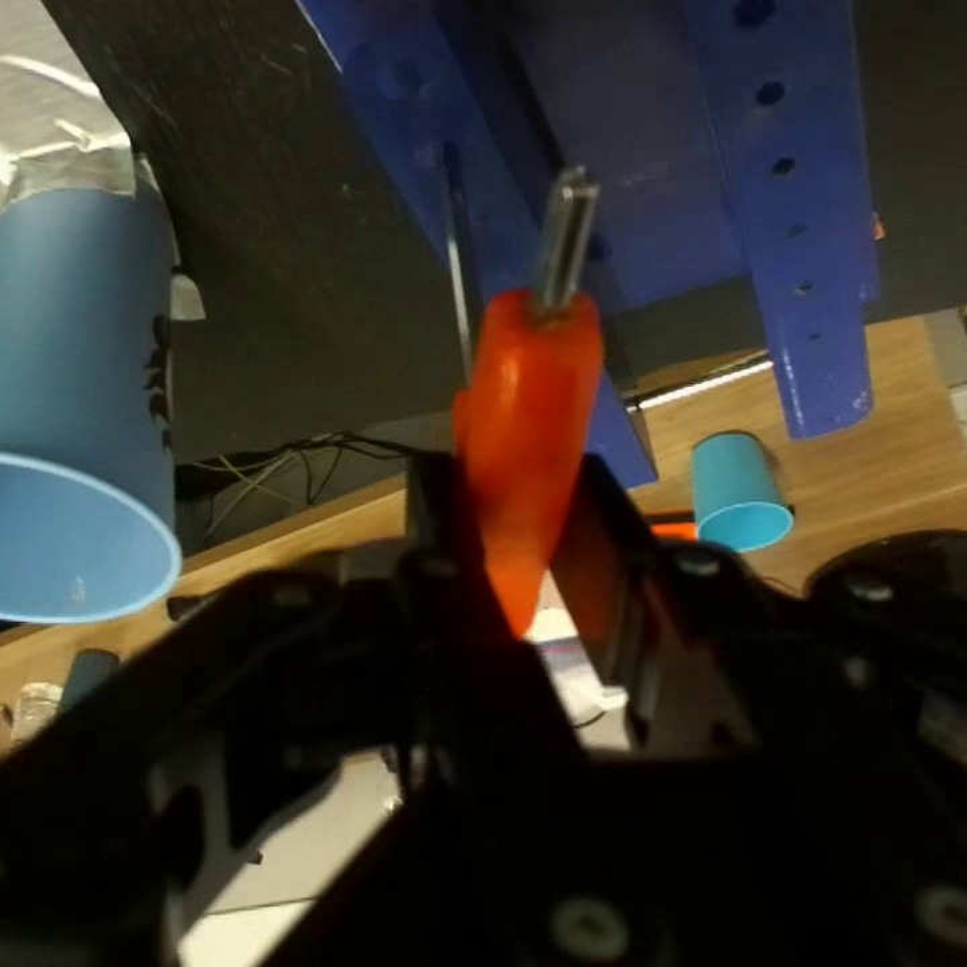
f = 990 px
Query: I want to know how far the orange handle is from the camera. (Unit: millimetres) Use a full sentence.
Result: The z-distance from the camera to the orange handle is 138 millimetres.
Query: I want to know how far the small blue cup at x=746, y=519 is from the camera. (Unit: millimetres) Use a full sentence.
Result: The z-distance from the camera to the small blue cup at x=746, y=519 is 808 millimetres.
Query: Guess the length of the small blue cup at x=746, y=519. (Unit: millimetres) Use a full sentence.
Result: The longest measurement of the small blue cup at x=746, y=519 is around 99 millimetres.
